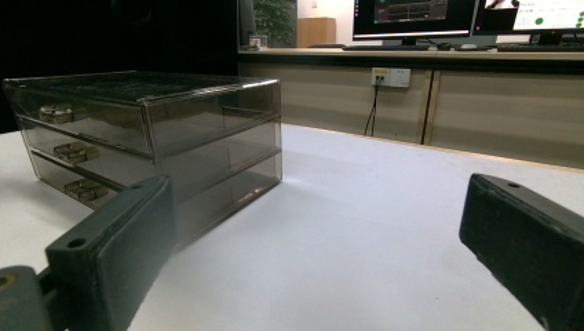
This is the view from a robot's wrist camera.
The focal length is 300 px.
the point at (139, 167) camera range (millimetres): 244
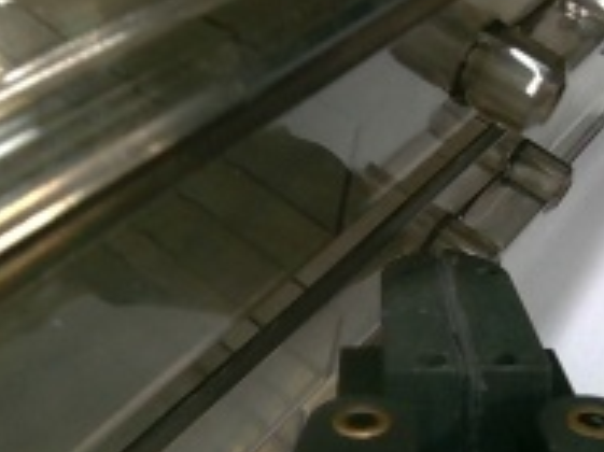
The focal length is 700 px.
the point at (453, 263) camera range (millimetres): 104
